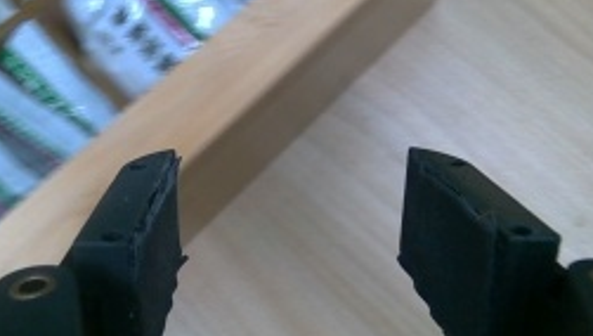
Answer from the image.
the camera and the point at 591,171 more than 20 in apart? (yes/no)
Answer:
no
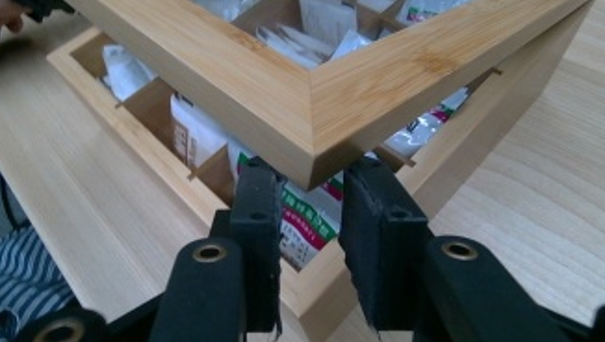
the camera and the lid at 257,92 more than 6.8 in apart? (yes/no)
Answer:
no
